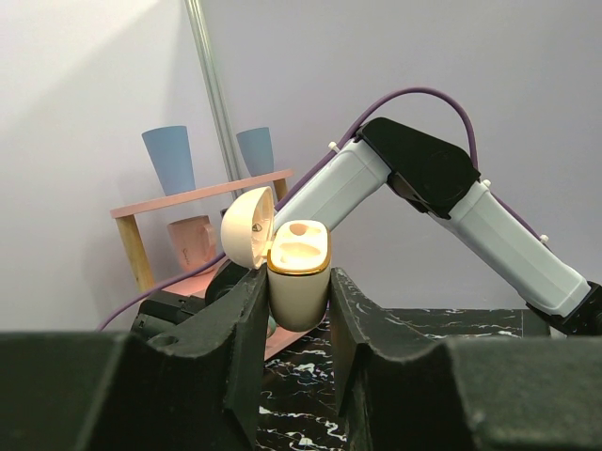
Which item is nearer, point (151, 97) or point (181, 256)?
point (181, 256)

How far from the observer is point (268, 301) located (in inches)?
5.15

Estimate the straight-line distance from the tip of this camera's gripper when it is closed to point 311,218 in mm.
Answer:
242

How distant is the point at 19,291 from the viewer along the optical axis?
0.607 m

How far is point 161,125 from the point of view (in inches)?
34.64

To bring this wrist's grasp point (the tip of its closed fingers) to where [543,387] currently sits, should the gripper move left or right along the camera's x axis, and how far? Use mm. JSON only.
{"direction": "right", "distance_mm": 23}

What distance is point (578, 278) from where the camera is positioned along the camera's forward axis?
416 mm

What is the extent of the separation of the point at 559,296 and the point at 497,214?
12.5cm

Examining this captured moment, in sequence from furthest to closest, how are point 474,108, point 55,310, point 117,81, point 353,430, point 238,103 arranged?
point 238,103 → point 117,81 → point 474,108 → point 55,310 → point 353,430

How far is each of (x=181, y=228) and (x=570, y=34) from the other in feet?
2.568

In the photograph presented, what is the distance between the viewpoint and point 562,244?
715 millimetres

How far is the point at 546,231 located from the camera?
722 millimetres

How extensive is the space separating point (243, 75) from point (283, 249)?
948 mm

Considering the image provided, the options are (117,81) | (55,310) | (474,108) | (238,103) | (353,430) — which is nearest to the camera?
(353,430)

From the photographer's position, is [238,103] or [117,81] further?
[238,103]

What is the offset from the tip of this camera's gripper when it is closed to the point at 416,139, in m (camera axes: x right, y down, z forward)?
(0.113, -0.107, 0.208)

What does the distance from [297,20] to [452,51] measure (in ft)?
1.206

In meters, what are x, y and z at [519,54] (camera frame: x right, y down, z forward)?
(0.404, -0.326, 0.674)

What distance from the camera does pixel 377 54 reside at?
79.5cm

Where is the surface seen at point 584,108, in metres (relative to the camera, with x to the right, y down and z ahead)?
(0.505, -0.216, 0.649)

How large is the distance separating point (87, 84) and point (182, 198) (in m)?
0.350

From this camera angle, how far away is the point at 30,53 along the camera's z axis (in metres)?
0.652

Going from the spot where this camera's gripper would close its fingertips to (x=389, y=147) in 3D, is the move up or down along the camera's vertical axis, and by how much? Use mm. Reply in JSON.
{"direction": "up", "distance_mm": 100}

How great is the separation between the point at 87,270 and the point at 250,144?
42.4cm

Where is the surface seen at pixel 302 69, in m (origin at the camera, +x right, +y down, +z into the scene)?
(0.000, -0.386, 0.885)

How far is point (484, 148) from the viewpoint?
73.9 cm

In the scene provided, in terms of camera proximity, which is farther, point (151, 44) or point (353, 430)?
point (151, 44)
